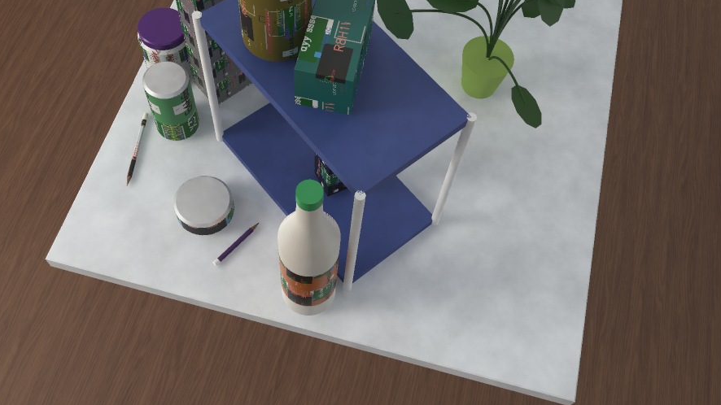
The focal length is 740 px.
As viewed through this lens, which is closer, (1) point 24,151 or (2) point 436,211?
(2) point 436,211

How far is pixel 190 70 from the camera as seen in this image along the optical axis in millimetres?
1184

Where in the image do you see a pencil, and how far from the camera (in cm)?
[137, 147], 113.9 cm

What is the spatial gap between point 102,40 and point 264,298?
1359mm

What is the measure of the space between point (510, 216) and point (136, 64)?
134.3 centimetres

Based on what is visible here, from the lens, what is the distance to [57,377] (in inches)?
65.98

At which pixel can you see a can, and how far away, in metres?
(203, 205), 1.070 metres

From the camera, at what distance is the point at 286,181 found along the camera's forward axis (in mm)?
1120

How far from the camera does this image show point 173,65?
42.23 inches

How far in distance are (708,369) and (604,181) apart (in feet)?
1.77

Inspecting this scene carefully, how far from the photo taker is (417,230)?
43.19 inches

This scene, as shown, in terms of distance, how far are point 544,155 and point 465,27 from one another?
0.920ft

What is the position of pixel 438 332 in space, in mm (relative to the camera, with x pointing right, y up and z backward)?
(109, -183, -1043)

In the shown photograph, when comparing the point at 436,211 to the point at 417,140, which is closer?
the point at 417,140

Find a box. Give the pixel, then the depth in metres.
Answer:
[334,53], 0.814 metres

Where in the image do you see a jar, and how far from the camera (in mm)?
[163,38], 1111 mm

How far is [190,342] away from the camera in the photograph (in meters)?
1.73

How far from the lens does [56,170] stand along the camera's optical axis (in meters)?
1.91

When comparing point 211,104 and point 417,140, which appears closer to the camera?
point 417,140

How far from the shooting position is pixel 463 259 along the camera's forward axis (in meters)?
1.10

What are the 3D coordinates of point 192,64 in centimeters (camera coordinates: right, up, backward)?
(-26.1, 21.5, -115.2)
